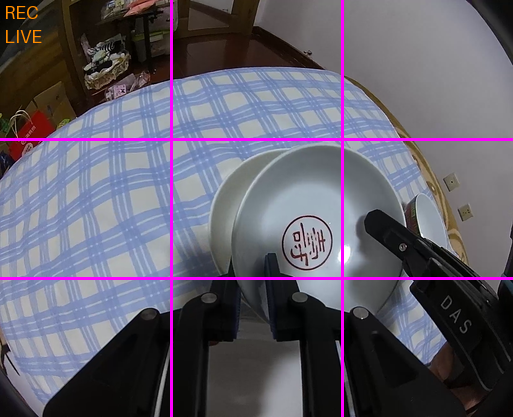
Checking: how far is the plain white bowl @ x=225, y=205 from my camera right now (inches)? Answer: Around 5.6 inches.
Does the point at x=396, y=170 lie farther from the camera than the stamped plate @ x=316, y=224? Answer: Yes.
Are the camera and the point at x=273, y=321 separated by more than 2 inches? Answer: Yes.
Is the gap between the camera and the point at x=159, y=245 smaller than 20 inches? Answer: Yes.
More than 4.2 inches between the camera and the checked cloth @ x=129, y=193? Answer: Yes.
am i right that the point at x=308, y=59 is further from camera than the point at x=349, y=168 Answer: Yes.
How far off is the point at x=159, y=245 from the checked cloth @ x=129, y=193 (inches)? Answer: Around 2.6 inches.
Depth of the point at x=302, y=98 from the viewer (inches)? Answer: Around 11.1 inches.
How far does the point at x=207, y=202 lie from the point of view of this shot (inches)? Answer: Around 7.6 inches.
